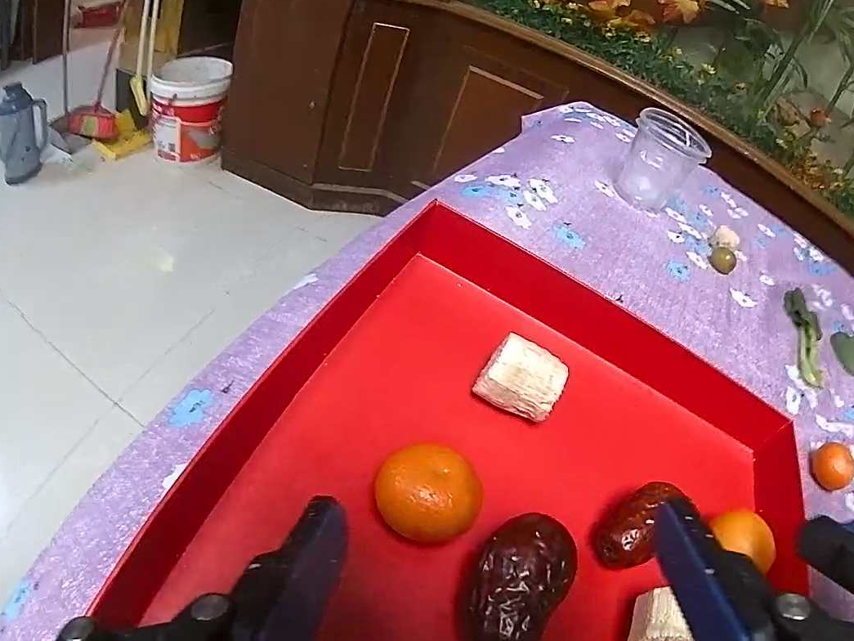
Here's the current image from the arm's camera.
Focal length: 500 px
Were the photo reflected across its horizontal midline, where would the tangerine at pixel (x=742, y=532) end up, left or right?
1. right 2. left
1
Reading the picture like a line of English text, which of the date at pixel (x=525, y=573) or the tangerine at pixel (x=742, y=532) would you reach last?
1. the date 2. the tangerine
2
